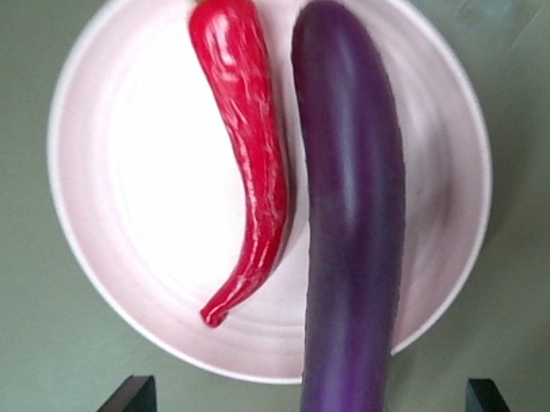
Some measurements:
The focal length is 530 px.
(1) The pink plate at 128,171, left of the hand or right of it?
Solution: left
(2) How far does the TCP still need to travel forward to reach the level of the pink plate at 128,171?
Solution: 96 millimetres
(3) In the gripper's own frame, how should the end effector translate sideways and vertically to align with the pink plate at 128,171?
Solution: left by 96 millimetres, up by 63 millimetres
